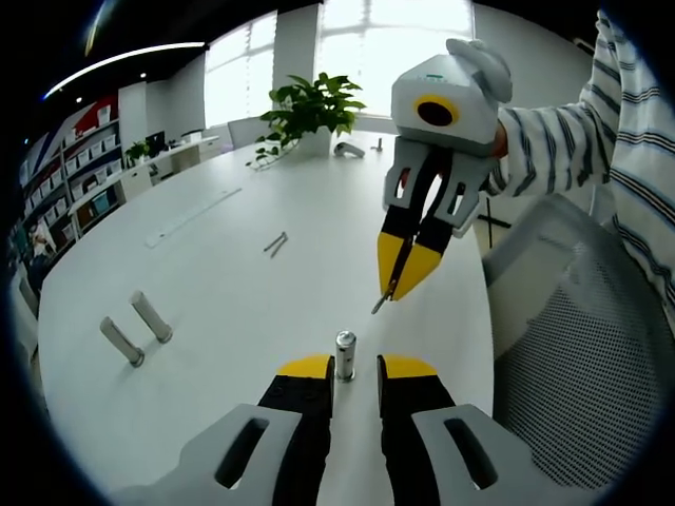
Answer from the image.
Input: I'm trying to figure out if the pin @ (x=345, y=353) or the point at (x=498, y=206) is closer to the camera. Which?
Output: The pin @ (x=345, y=353), by the look of it.
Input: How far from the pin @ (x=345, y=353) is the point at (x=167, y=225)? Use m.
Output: Estimated: 0.499 m.
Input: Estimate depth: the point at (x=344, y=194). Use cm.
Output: 49.4 cm from the camera.
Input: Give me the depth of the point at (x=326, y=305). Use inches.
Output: I'd say 9.5 in.
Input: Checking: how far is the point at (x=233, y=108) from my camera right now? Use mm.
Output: I'd estimate 2604 mm.
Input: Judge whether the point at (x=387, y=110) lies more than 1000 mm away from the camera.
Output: yes
